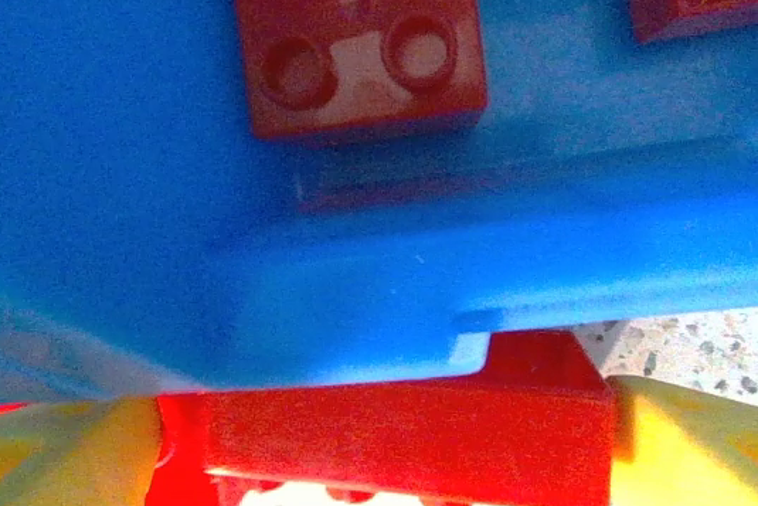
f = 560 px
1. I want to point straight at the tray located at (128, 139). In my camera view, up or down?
up
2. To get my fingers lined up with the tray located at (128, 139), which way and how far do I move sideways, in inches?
left 0.9 inches
